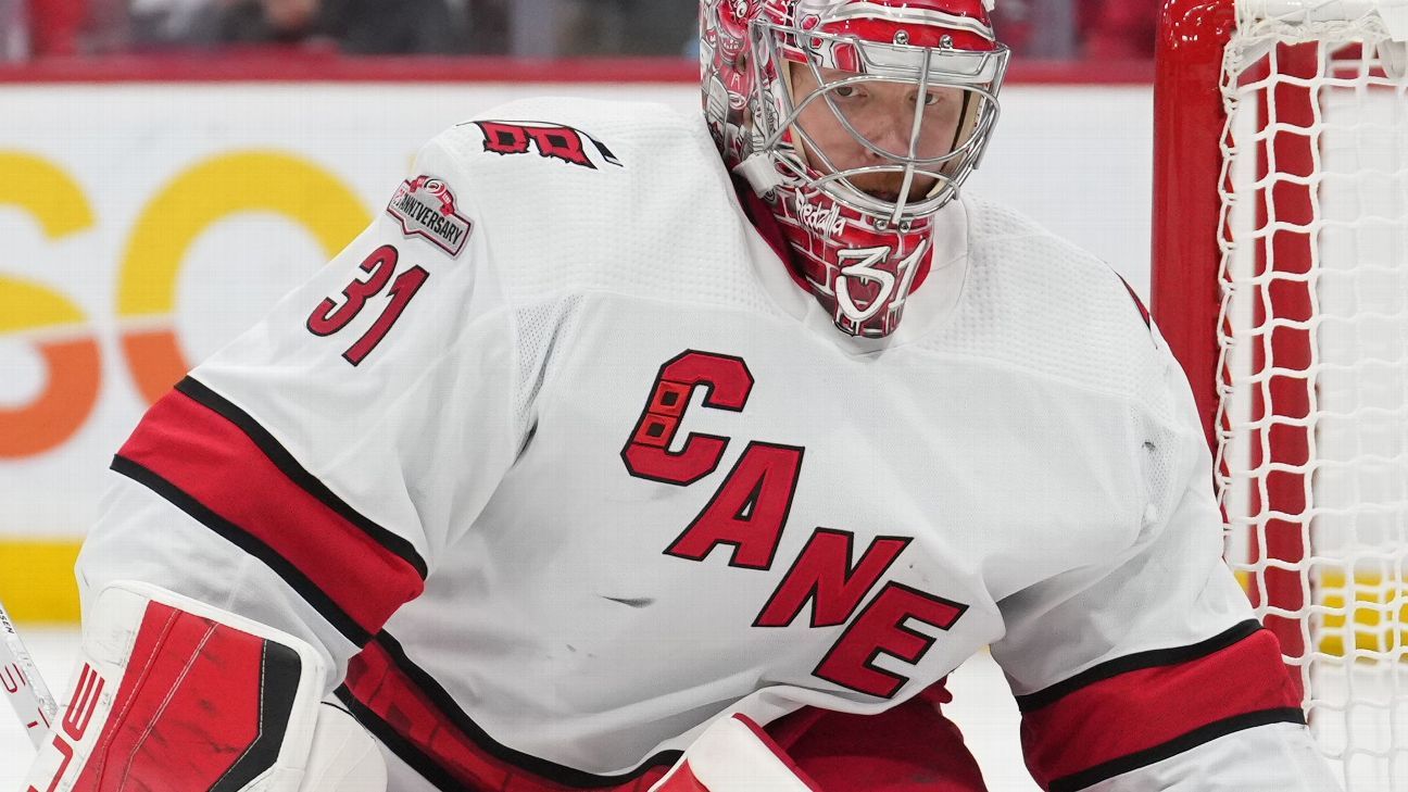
Give the depth of the mask cage relative to the camera. (in cm) Answer in a sentence. The mask cage sits about 226 cm away.
For this image, determine the depth of point <266, 598>. (in cm) Tell me briefly. About 215 cm.
From this vantage point, how far off is the canes lettering on jersey? (in cm) Answer in a sentence. Its depth is about 230 cm.
